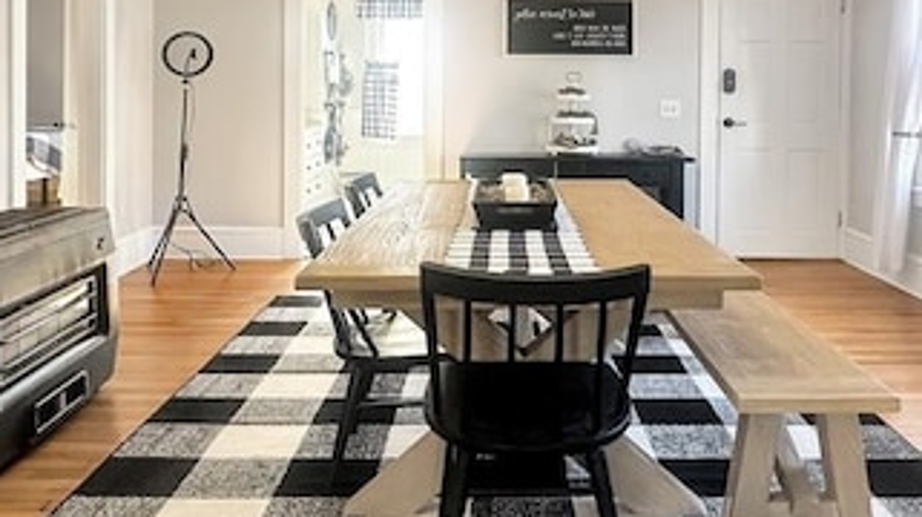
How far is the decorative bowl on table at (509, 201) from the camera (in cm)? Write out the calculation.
Opposite edges: (471, 201), (558, 201)
Physical size ≈ 25.2 cm
Size in pixels = 558 − 471 = 87 px
Focal length ≈ 1250 px
Distance from the camera = focal length × physical size ÷ size in pixels = 1250 × 25.2 ÷ 87 = 362.1 cm
